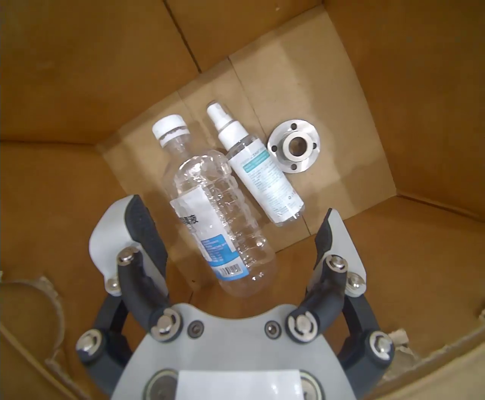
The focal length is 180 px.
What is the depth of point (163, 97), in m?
0.19
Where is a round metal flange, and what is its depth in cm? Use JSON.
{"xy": [293, 146], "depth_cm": 19.7}
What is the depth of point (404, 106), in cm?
14.3
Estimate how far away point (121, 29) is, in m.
0.10
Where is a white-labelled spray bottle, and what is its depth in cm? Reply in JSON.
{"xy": [257, 169], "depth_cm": 17.5}
